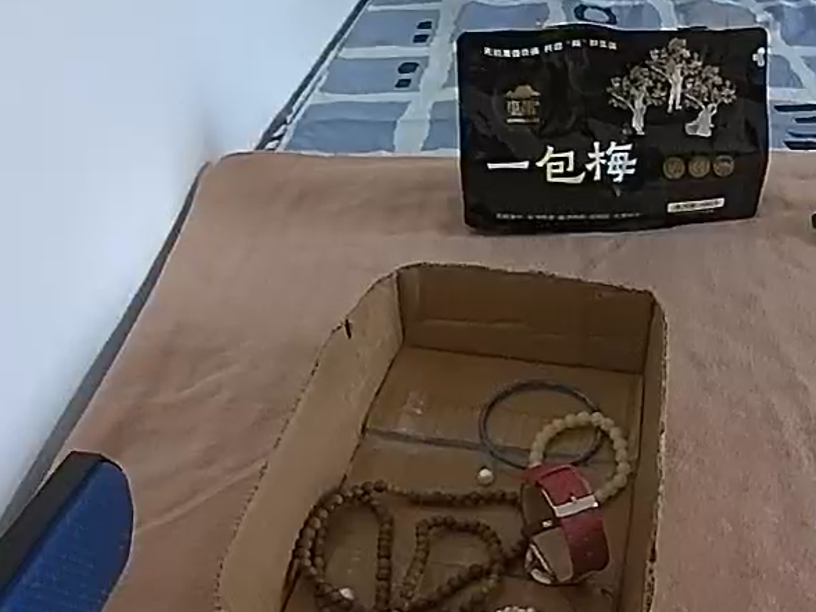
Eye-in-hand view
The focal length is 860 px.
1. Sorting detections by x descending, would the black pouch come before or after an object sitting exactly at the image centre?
before
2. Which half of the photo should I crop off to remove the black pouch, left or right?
right
